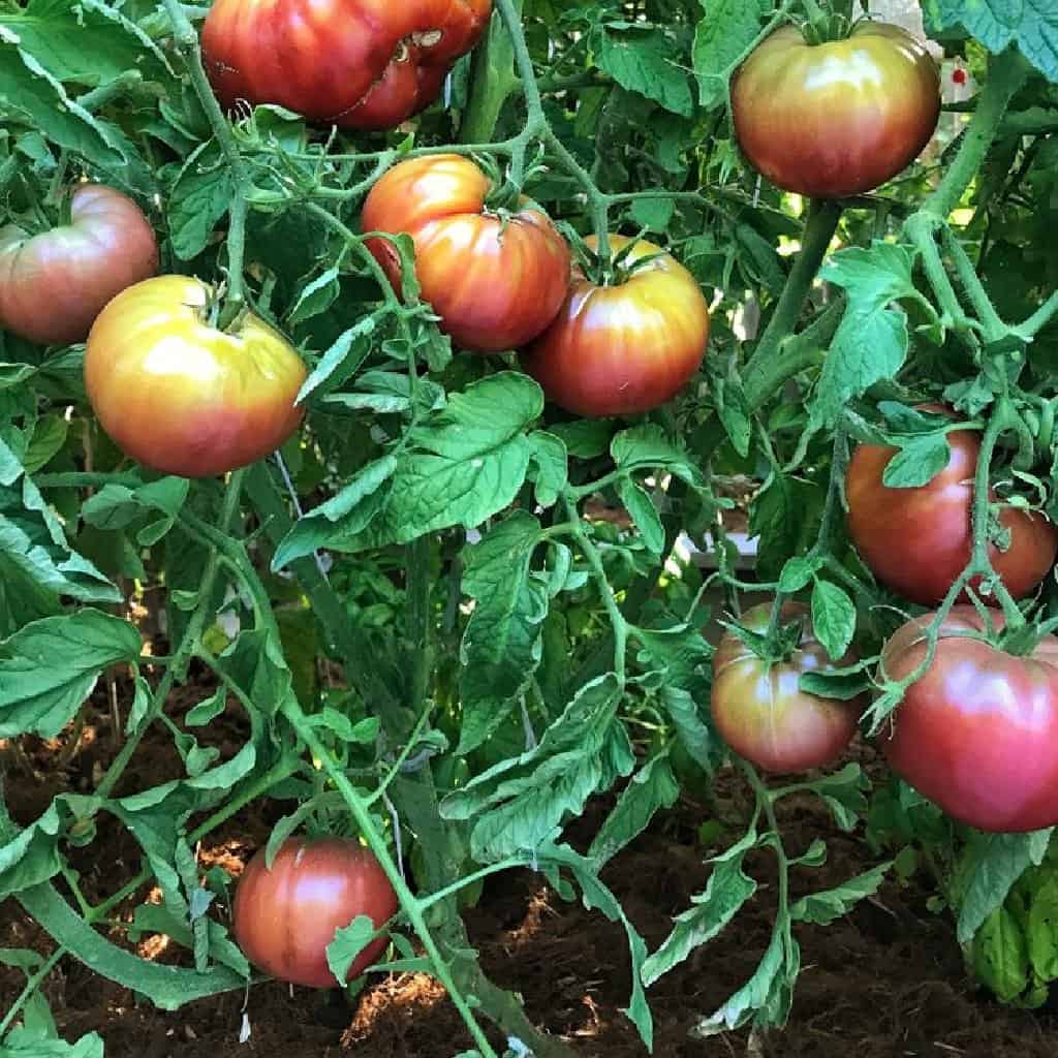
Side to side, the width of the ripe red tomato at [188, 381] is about 9 cm.
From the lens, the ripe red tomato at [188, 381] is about 74 cm away.
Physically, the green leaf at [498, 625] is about 11 cm in length.
